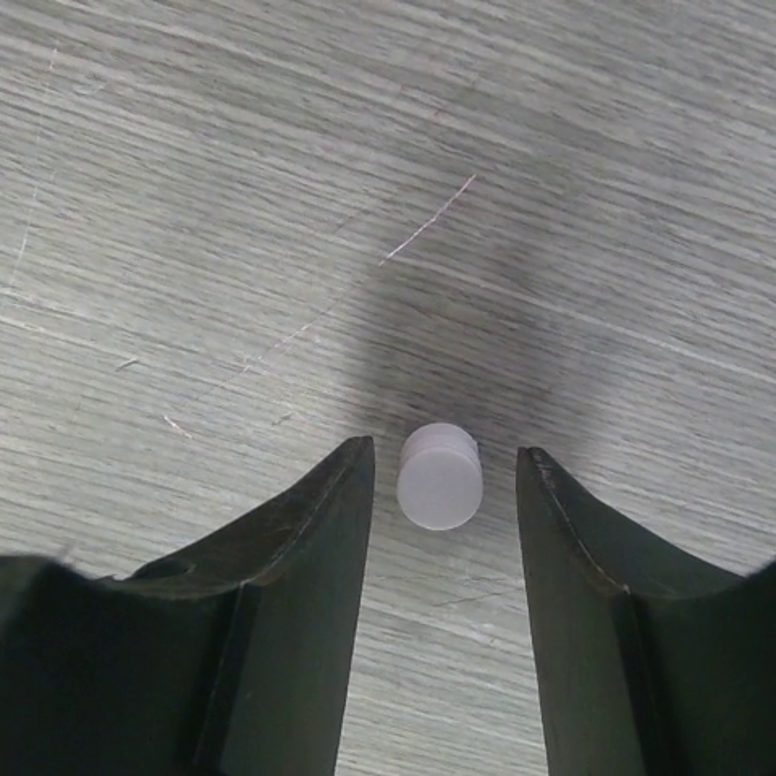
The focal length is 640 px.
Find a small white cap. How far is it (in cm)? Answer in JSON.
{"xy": [442, 476], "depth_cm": 14.0}
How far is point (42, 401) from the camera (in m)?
0.155
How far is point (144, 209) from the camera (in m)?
0.146
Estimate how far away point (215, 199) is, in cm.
14.6
